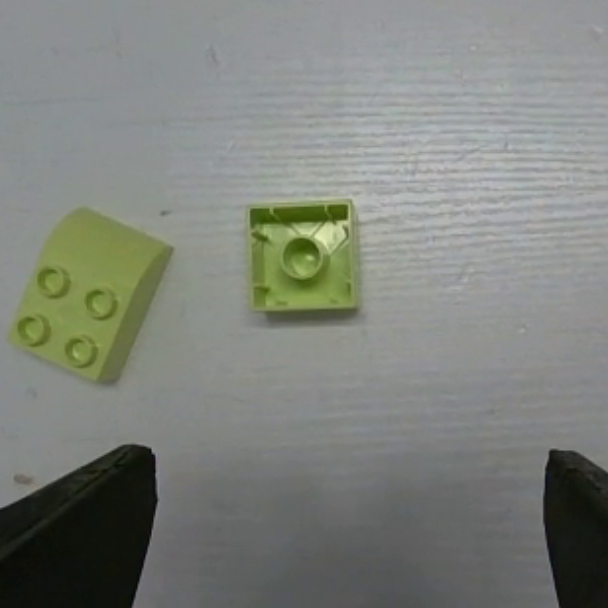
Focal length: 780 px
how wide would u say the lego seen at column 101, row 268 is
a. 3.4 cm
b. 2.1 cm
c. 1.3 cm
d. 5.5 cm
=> a
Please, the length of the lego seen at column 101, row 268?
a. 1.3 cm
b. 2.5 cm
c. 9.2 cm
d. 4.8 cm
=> d
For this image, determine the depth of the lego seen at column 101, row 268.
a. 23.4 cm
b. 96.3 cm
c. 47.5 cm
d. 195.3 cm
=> a
